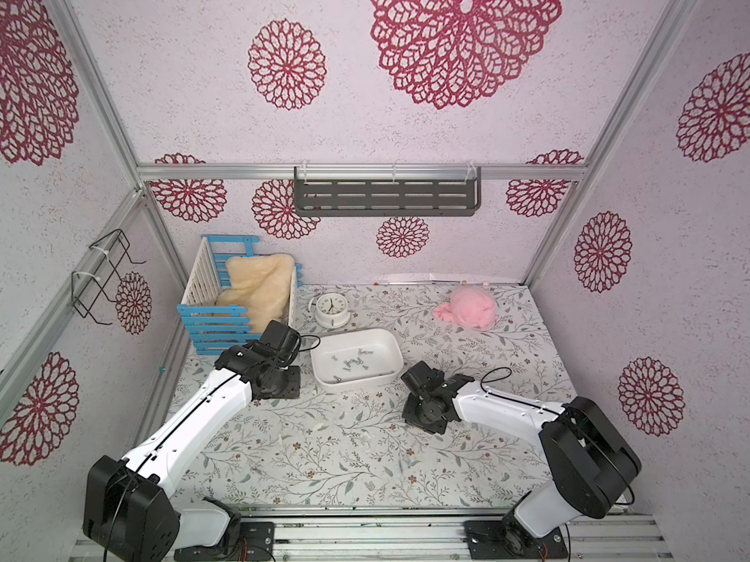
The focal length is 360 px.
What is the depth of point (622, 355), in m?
0.868
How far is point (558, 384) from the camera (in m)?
0.999
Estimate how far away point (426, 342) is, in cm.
109.3
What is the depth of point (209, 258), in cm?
109.3
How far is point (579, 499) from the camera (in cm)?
46.9
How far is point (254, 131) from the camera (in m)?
0.893
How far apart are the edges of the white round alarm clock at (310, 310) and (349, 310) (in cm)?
12.4
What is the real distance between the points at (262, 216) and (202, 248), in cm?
19.9
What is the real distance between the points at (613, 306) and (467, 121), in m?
0.585
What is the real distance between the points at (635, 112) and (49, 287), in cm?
130.6
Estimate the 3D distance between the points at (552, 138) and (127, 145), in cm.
106.0
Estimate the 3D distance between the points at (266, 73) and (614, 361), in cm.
107.7
